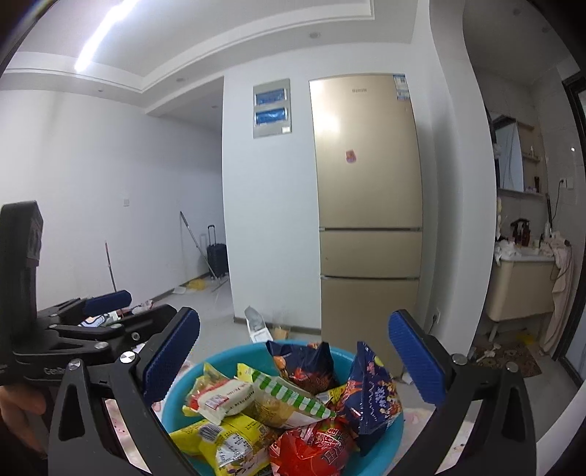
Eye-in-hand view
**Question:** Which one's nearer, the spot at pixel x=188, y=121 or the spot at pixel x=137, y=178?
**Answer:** the spot at pixel x=137, y=178

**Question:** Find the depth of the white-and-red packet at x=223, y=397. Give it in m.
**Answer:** 0.23m

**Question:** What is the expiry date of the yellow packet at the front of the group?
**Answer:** The expiry date of the yellow packet cannot be determined from this photo.

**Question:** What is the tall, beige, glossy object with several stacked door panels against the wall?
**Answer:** It appears to be a refrigerator.

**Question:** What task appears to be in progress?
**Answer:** Picking up or placing packets with a gripper

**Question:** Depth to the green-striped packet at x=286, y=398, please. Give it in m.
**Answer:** 0.22m

